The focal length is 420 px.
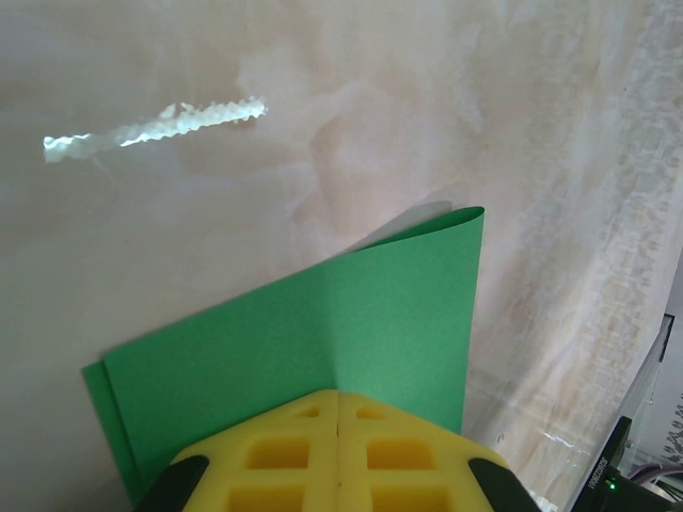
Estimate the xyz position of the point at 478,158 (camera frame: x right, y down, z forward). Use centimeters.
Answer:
(3.8, -2.7, 11.2)

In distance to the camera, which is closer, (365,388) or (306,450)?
(306,450)

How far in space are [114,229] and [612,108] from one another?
20.4 cm

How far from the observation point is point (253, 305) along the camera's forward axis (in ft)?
0.235

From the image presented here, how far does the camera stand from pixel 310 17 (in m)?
0.066

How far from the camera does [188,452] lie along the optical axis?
0.216 ft

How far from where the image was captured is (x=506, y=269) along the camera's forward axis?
14.3 cm

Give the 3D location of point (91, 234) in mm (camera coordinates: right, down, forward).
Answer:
(-30, -3, 52)

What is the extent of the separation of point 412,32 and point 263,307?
6.1 centimetres

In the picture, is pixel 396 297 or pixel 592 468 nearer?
pixel 396 297

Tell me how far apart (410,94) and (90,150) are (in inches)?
2.43

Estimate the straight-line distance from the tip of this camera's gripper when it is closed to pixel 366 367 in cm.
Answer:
1.2

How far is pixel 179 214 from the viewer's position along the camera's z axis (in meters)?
0.059

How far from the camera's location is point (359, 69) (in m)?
0.075

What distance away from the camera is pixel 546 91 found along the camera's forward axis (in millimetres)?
131

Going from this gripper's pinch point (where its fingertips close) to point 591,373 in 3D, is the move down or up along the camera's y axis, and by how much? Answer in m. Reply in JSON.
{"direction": "down", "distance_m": 0.047}

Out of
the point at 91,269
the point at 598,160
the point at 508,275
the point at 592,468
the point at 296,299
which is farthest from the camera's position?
the point at 592,468

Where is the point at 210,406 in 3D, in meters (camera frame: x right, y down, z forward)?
(-0.021, 0.025, 0.071)

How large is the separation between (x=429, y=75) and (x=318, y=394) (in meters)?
0.072

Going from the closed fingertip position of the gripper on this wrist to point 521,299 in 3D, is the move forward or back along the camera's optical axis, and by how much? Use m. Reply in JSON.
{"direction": "forward", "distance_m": 0.066}

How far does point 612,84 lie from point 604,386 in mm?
274

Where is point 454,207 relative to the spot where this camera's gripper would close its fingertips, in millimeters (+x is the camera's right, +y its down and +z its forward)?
(30, -48, 16)

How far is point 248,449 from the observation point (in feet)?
0.225

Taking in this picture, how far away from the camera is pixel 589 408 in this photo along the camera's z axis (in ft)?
1.064

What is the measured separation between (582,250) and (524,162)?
9.5 cm

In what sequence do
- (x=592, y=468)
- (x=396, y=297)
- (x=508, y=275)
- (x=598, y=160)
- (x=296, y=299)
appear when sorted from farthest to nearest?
(x=592, y=468) > (x=598, y=160) > (x=508, y=275) > (x=396, y=297) > (x=296, y=299)

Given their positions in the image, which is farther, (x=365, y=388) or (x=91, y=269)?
(x=365, y=388)
